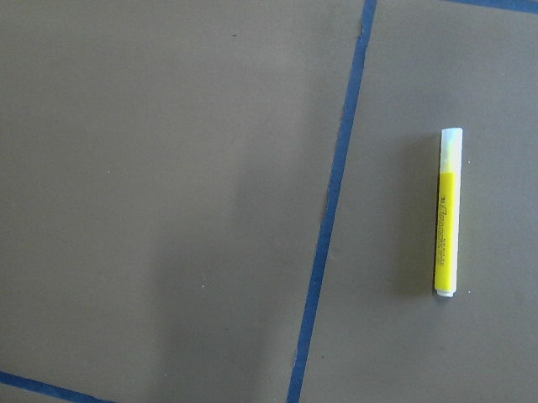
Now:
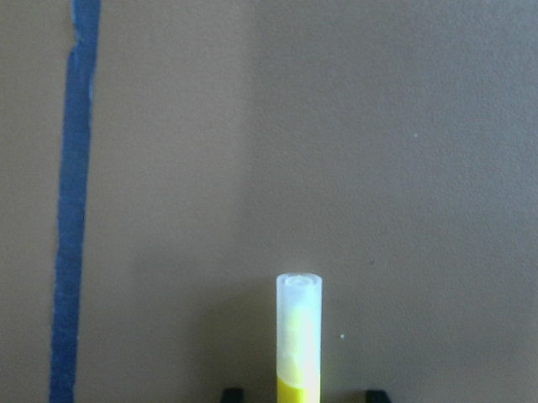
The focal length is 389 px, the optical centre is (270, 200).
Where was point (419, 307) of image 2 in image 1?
[503, 151]
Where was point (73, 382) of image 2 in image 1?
[337, 181]
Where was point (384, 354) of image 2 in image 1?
[487, 174]
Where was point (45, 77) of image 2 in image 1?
[344, 47]
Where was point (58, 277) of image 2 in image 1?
[337, 131]
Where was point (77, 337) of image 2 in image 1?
[342, 159]
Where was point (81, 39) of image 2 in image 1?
[360, 33]
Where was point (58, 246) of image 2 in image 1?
[339, 117]
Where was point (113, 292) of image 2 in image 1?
[362, 139]
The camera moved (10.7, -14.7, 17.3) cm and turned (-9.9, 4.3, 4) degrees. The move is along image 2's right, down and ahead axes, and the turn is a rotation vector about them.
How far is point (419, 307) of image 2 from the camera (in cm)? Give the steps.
Same point in image 1: (503, 151)
Lens distortion: small
Corrected for the turn = (503, 151) rotated by (9.9, -4.3, -4) degrees = (467, 69)
Parallax in y = 69 - 307 = -238 px
Pixels from centre = 69 - 200 = -131 px
Depth = (focal length * move down - pixels from centre * move ahead) / parallax = (389 * (-14.7) - (-131) * 17.3) / (-238) = (-5718.3 - (-2266.3)) / (-238) = -3452 / (-238) = 14.5 cm
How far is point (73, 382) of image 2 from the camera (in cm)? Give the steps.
Same point in image 1: (337, 181)
Lens distortion: small
Corrected for the turn = (337, 181) rotated by (9.9, -4.3, -4) degrees = (305, 109)
Parallax in y = 109 - 382 = -273 px
Pixels from centre = 109 - 200 = -91 px
Depth = (focal length * move down - pixels from centre * move ahead) / parallax = (389 * (-14.7) - (-91) * 17.3) / (-273) = (-5718.3 - (-1574.3)) / (-273) = -4144 / (-273) = 15.2 cm
